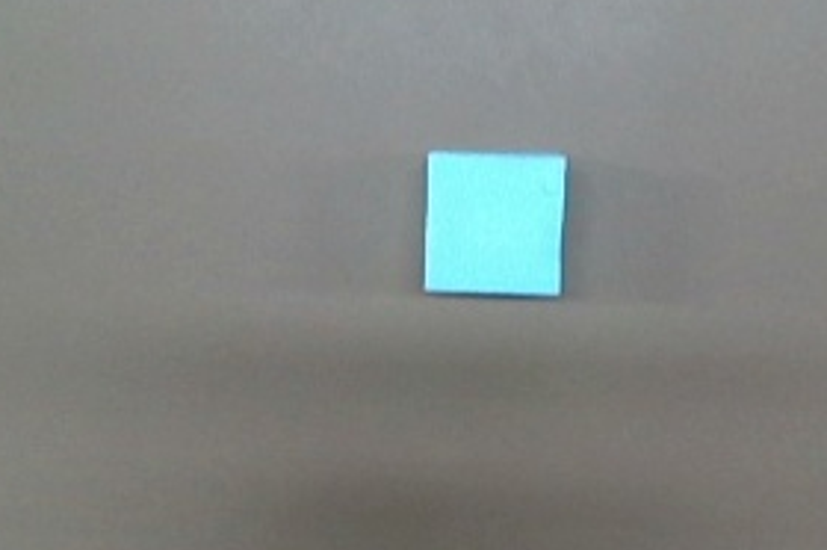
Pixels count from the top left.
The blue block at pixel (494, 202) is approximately 6.0 cm in width.
